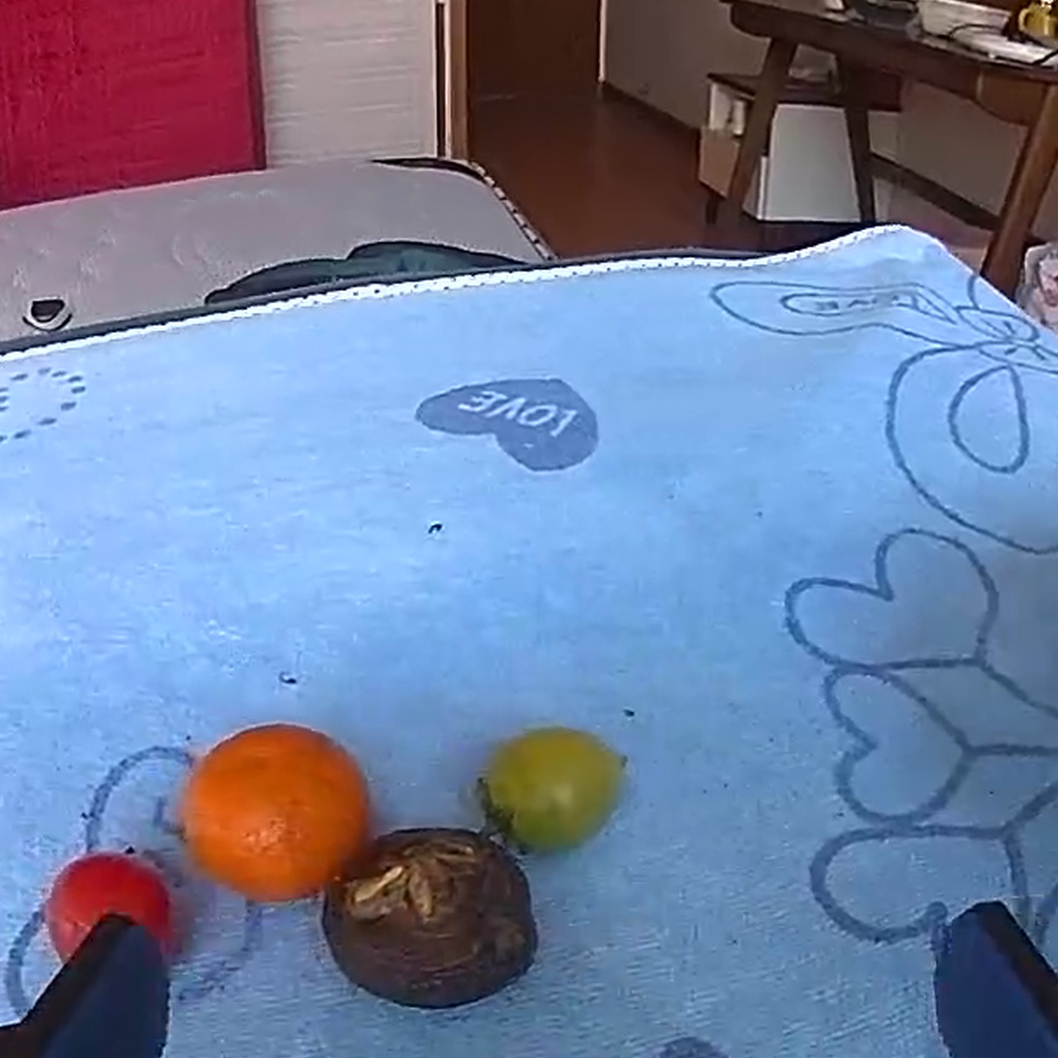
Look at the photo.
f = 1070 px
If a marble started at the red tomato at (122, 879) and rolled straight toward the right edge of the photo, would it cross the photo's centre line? yes
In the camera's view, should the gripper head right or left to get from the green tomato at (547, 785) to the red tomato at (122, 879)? left
